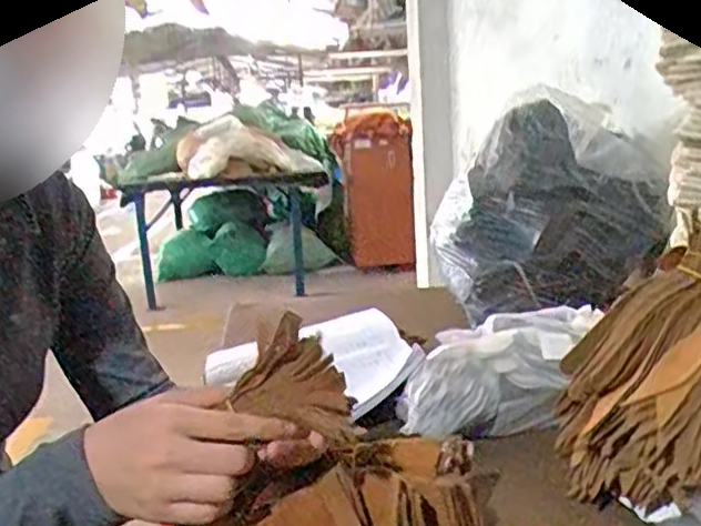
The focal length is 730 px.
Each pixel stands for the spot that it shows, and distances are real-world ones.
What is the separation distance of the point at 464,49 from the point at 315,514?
2.332m

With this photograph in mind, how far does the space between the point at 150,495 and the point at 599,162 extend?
0.887 m

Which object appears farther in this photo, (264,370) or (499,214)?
(499,214)

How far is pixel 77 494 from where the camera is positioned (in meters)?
0.483

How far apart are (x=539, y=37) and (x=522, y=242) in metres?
0.931

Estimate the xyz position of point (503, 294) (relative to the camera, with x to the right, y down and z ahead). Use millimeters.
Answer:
(227, 47, 1080)

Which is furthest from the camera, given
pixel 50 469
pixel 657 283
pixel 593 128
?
pixel 593 128

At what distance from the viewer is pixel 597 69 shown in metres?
1.427

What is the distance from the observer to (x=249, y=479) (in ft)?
1.594

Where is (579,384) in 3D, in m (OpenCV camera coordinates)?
(0.200, 0.106, 0.633)

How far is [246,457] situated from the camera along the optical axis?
1.590 ft

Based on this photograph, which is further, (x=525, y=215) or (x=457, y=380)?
(x=525, y=215)

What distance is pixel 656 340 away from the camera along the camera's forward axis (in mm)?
592

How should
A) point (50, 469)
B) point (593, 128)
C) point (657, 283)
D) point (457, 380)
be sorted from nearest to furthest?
1. point (50, 469)
2. point (657, 283)
3. point (457, 380)
4. point (593, 128)

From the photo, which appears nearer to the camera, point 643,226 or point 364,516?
point 364,516

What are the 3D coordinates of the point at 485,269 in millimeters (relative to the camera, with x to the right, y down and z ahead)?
(203, 9, 1092)

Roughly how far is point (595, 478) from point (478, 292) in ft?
1.667

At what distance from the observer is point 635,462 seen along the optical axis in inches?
21.91

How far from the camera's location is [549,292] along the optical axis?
110.5 centimetres

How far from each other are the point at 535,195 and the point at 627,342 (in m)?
0.536

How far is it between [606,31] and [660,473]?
1.092 metres

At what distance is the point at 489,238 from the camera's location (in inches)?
44.13

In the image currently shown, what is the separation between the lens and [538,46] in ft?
6.116
